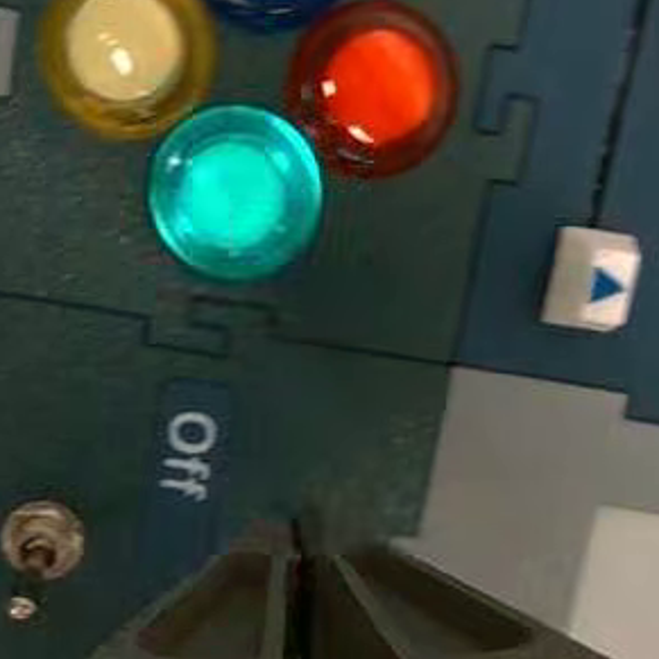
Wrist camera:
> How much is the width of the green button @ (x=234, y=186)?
roughly 0.033 m
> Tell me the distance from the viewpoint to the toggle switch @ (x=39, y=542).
roughly 0.200 m
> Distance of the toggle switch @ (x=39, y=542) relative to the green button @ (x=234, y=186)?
roughly 0.083 m
